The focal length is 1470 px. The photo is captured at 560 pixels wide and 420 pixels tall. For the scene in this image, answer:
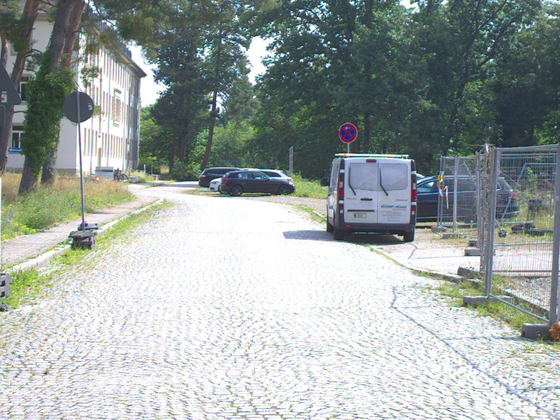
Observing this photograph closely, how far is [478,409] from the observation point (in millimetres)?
9653

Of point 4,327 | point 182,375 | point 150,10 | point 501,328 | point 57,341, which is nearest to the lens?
point 182,375

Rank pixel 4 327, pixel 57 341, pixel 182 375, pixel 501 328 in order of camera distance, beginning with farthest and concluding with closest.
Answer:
1. pixel 501 328
2. pixel 4 327
3. pixel 57 341
4. pixel 182 375

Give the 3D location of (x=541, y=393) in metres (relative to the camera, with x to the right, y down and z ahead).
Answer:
(1.87, 1.30, 10.62)

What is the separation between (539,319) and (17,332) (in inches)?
233

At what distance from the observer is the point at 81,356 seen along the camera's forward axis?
11.9 meters

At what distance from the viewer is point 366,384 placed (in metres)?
10.7

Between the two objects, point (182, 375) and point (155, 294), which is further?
point (155, 294)

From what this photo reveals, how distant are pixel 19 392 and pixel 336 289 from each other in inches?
384

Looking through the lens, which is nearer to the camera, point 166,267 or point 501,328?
point 501,328

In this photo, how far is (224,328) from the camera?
14.2 metres

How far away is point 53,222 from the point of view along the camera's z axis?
32.5 m

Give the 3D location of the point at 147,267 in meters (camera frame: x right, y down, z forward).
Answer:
(-2.02, 0.88, 22.49)

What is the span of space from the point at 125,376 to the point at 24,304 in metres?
5.58

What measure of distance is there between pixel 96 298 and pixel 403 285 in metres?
5.17

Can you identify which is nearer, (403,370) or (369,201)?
(403,370)

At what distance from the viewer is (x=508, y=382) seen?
1110 cm

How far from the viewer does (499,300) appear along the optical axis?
1841 centimetres

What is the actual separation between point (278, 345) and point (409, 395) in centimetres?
283

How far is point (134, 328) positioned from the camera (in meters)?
14.1

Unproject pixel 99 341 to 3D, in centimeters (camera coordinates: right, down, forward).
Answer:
(-158, 114, 1290)

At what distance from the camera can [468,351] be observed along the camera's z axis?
517 inches

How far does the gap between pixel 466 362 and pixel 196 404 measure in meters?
3.43
